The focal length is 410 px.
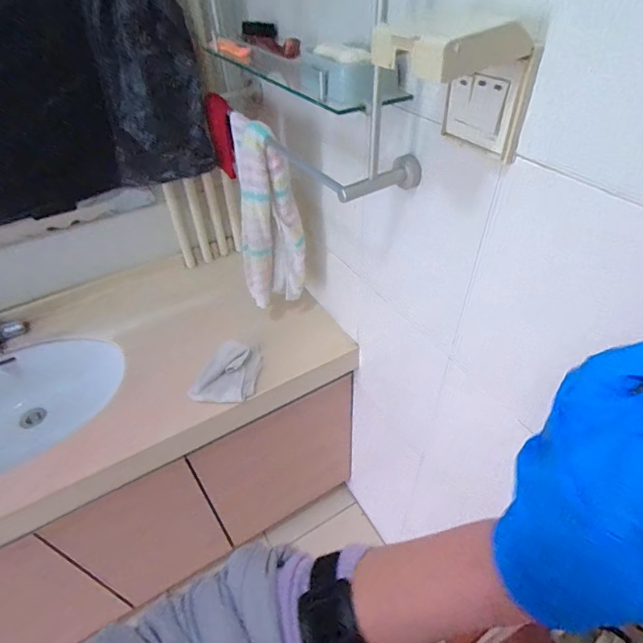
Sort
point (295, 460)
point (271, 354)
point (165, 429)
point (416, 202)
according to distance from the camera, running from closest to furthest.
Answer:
1. point (416, 202)
2. point (165, 429)
3. point (271, 354)
4. point (295, 460)

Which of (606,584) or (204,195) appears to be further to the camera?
(204,195)

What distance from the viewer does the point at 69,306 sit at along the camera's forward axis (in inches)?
42.38

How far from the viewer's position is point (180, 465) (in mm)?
1043

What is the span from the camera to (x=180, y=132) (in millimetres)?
939

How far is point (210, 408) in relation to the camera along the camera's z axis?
0.851 metres

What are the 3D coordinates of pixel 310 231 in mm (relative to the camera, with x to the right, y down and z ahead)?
(-26, -209, 969)

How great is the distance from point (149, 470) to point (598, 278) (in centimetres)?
83.0

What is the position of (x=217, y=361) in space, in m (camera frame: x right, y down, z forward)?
(-0.227, 0.087, 0.905)

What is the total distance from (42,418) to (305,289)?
2.456 feet

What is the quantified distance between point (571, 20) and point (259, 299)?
74.5 centimetres

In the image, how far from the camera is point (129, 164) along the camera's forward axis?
3.290 feet

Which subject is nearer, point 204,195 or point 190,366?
point 190,366

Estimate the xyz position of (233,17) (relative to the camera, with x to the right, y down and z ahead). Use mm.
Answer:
(-188, -651, 886)

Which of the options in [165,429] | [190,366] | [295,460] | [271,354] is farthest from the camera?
[295,460]

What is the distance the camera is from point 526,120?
1.336 feet

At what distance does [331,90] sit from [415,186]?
16.9 centimetres

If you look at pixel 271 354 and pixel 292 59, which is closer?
pixel 292 59

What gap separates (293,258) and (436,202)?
0.389 meters

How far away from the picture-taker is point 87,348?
44.69 inches

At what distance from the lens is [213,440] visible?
2.932 ft

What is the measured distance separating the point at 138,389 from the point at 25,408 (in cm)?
42.5

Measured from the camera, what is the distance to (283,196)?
0.797 meters
